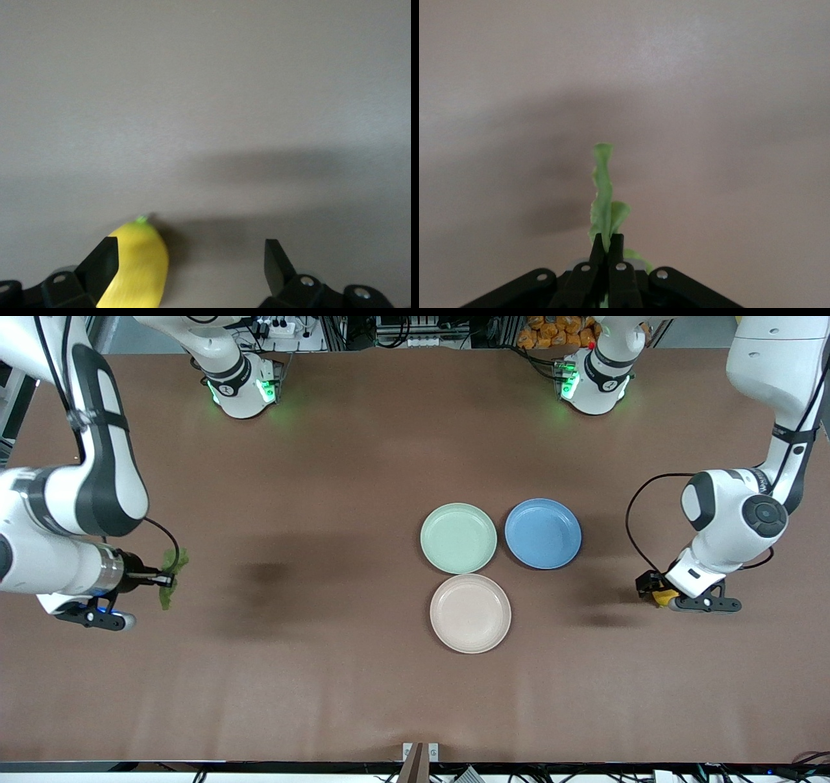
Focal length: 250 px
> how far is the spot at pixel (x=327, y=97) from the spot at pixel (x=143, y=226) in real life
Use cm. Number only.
20.3
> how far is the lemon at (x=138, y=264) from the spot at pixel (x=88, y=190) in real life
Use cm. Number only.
9.5
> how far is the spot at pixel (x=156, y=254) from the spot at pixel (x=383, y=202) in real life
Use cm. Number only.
20.9
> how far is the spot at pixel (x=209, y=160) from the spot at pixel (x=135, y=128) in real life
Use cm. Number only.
7.7
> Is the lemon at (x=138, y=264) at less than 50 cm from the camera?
Yes.
